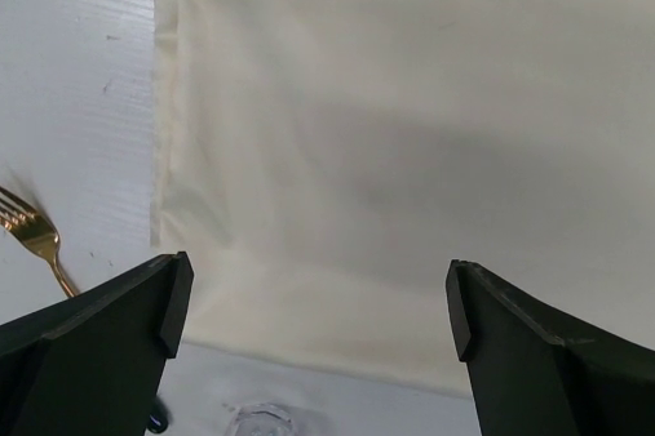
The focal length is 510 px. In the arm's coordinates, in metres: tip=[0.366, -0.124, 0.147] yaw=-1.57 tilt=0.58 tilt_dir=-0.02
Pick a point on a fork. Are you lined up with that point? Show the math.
Fork: at (34, 235)
Spot straight below the gripper: (323, 170)
Offset right in the picture ~ -0.170 m
Offset up in the picture ~ -0.040 m
Picture right, in the arm's axes = (cos(yaw), sin(yaw)) = (cos(-1.57), sin(-1.57)) = (0.001, -1.000)
Picture up, in the arm's axes = (-sin(yaw), cos(yaw)) = (1.000, 0.001)
Move = offset right * picture right + offset up * picture up = -0.170 * (0.001, -1.000) + (-0.040) * (1.000, 0.001) = (-0.040, 0.170) m
New position = tip + move = (0.366, -0.124) + (-0.040, 0.170) = (0.326, 0.046) m
Length of the move = sqrt((-0.040)**2 + 0.170**2) = 0.175 m
Lined up (within 0.02 m)? 0.175 >= 0.02, so no
